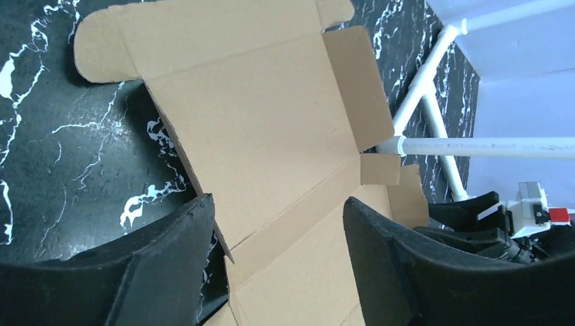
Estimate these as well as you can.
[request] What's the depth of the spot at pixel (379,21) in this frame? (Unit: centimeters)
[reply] About 49.1 centimeters.
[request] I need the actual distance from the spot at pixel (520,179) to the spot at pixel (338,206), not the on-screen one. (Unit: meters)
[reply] Around 0.638 meters, point to point.
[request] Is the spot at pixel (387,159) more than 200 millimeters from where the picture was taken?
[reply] Yes.
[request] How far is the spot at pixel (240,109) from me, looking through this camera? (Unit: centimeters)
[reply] About 31.8 centimeters from the camera.
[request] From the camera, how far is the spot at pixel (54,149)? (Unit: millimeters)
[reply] Maybe 214 millimeters.
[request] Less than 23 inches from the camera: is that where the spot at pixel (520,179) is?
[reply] No.
